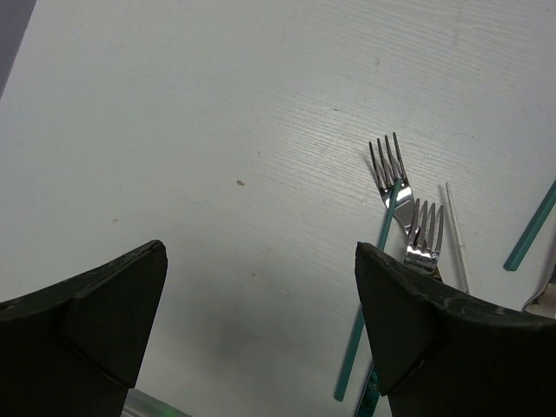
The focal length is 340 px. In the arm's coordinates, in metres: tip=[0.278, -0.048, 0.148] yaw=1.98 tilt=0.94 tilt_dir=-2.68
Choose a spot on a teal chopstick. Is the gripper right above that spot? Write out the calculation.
Teal chopstick: pixel (346, 368)
Spot straight below the gripper: (279, 239)
Gap right in the picture ≈ 0.054 m
Gap up in the picture ≈ -0.106 m
Picture right, in the arm's axes = (cos(yaw), sin(yaw)) = (cos(1.98), sin(1.98)) = (-0.398, 0.917)
Picture up, in the arm's axes = (-sin(yaw), cos(yaw)) = (-0.917, -0.398)
Move = gap right × picture right + gap up × picture up = 0.054 × (-0.398, 0.917) + (-0.106) × (-0.917, -0.398) = (0.076, 0.092) m
Goal = tip + move = (0.278, -0.048) + (0.076, 0.092) = (0.354, 0.044) m
Distance to move = √(0.076² + 0.092²) = 0.119 m
Lined up (within 0.02 m)? 0.119 ≥ 0.02, so no
